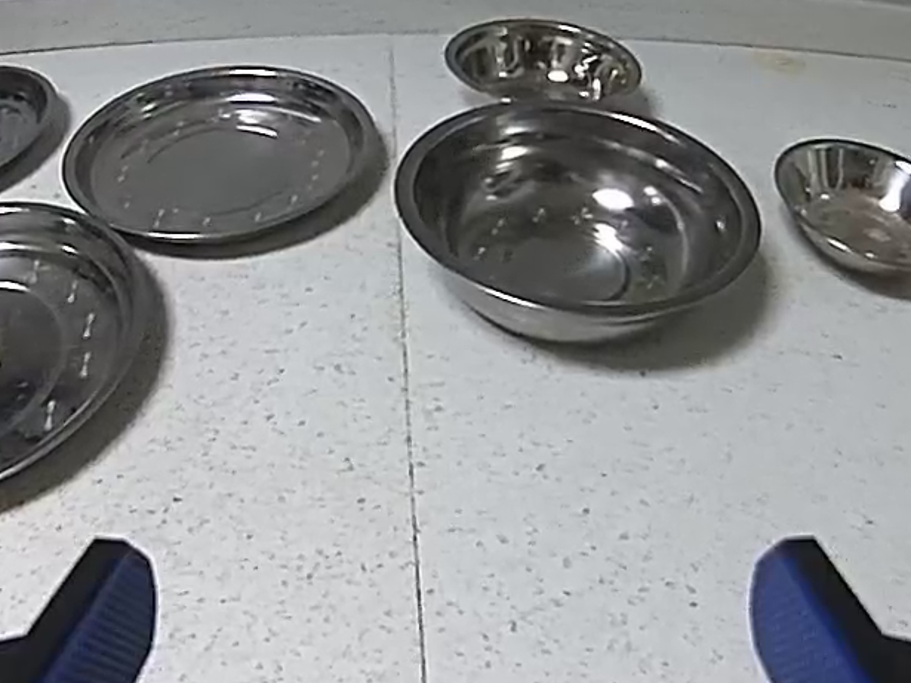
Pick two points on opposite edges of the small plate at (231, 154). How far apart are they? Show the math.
Real size: about 19.6 cm
Opposite edges: (66, 182), (375, 131)
Apparent size = sqrt((375 - 66)^2 + (182 - 131)^2) = 313 px
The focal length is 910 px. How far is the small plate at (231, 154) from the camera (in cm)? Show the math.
Depth = focal length * real size / apparent size = 910 * 19.6 / 313 = 57.0 cm
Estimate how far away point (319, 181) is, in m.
0.541
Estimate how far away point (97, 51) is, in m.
0.662
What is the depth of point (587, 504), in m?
0.383
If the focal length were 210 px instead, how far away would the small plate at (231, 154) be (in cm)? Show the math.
Depth = focal length * real size / apparent size = 210 * 19.6 / 313 = 13.2 cm
